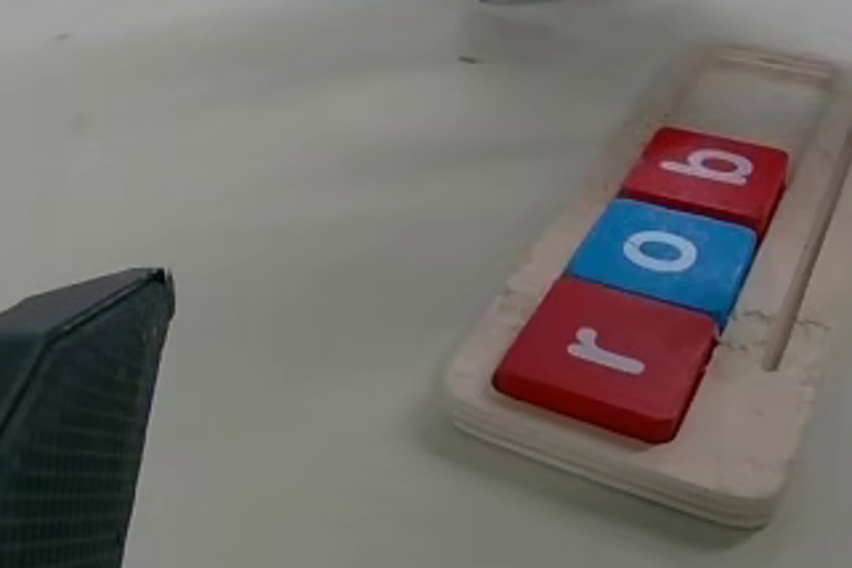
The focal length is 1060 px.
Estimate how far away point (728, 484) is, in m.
0.160
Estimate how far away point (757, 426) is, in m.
0.171
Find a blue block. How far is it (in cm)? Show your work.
Location: (675, 256)
Edges: (593, 230), (744, 279)
Size in pixels = √((744 − 593)² + (279 − 230)²) = 159 px
True size ≈ 3.1 cm
Distance = focal length × true size / size in pixels = 1060 × 3.1 / 159 = 20.7 cm
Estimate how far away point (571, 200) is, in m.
0.230
